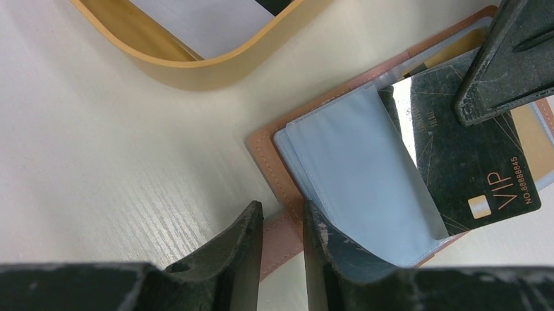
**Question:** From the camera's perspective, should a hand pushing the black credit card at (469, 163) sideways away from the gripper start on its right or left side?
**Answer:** left

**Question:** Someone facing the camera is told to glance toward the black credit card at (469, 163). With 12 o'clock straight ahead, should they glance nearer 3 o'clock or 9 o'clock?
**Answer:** 9 o'clock

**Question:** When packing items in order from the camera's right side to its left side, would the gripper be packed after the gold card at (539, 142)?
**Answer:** yes

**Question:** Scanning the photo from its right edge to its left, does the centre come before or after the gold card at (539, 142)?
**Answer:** after

